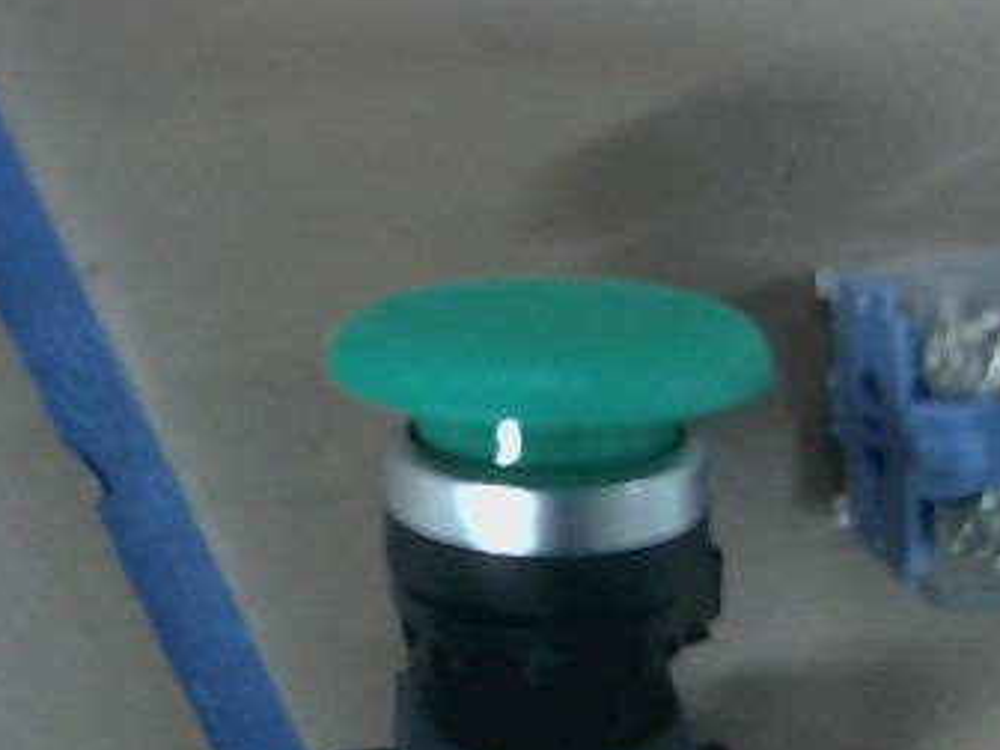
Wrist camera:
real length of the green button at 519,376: 0.040 meters
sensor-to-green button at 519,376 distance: 0.118 meters
